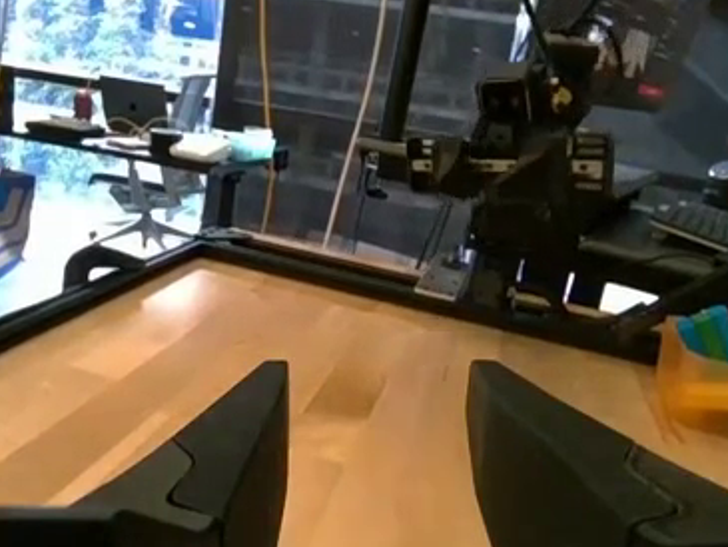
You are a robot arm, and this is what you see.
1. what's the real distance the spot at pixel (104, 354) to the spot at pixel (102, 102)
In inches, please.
Roughly 93.6 inches.
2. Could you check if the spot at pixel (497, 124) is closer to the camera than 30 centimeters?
No.
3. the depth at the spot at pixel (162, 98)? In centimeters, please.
Roughly 249.9 centimeters.
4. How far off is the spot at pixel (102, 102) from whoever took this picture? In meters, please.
Roughly 2.593 meters.
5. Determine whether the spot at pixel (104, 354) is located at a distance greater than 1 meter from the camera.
No.
